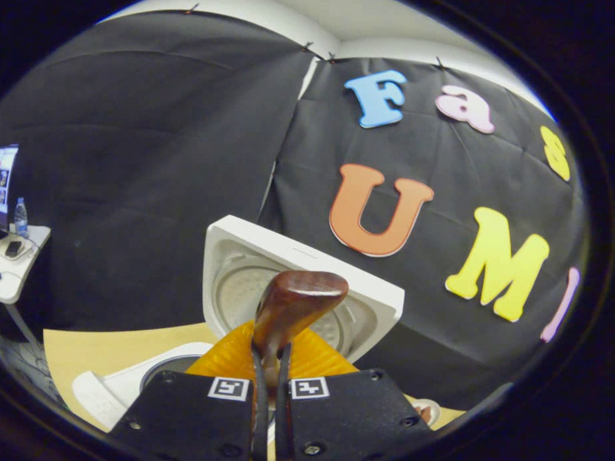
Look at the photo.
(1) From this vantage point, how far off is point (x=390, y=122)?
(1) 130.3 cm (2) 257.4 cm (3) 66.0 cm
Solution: 3
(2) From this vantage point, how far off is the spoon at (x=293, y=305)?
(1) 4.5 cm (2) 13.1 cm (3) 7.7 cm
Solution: 3
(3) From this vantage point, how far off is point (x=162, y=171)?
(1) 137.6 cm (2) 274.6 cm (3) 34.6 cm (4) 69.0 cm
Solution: 4
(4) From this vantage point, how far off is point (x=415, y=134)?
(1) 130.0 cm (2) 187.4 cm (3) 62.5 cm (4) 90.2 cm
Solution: 3
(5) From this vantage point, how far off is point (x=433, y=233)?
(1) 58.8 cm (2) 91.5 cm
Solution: 1
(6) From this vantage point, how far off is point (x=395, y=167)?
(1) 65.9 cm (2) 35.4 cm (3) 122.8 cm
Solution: 1
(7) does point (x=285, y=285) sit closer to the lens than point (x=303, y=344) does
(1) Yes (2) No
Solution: 1
